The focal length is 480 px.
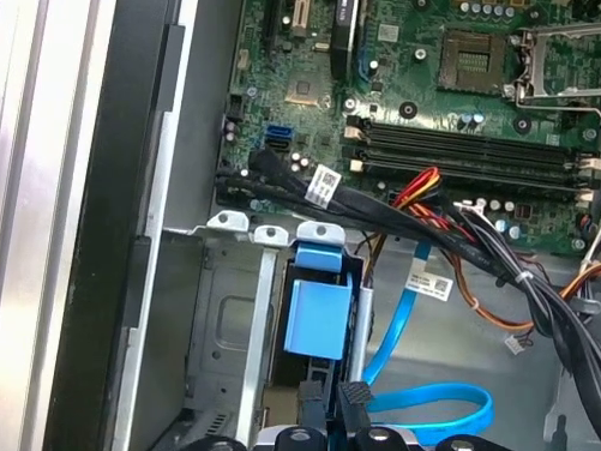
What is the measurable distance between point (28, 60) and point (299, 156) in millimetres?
222

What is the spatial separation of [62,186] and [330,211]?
0.21 metres

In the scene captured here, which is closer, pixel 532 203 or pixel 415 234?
pixel 415 234

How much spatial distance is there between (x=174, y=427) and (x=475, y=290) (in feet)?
0.70

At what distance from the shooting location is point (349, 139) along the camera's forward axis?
30.5 cm

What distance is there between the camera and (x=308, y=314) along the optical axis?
0.566 feet

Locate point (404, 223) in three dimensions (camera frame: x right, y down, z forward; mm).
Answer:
(54, -1, 244)

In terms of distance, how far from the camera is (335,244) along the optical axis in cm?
17.3

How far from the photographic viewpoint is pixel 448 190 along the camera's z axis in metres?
0.31

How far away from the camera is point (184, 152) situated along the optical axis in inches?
9.36

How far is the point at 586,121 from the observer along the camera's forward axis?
0.31 m

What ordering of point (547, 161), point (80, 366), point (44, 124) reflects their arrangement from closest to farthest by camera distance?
point (80, 366) → point (547, 161) → point (44, 124)

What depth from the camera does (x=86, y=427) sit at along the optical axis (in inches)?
6.21

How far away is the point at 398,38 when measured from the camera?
320 mm

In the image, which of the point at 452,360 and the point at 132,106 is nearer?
the point at 132,106

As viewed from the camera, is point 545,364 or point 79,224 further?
point 545,364

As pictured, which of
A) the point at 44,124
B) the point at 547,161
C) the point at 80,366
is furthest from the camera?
the point at 44,124

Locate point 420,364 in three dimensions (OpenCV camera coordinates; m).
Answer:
(0.082, 0.094, 0.324)

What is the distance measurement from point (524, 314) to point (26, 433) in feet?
1.18

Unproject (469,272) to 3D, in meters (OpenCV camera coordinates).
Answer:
(0.113, 0.032, 0.319)

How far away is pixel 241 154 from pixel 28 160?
165mm

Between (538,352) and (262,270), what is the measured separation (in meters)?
0.23

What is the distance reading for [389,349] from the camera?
0.26 metres
